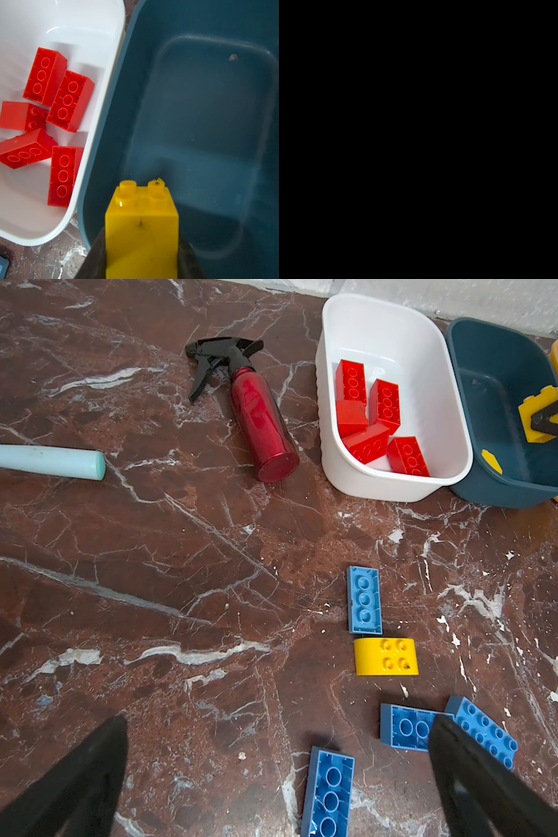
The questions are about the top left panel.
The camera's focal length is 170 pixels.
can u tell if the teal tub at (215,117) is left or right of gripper Right.
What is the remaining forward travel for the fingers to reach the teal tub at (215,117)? 11.0 cm.
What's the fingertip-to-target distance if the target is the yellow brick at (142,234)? 2.4 cm.
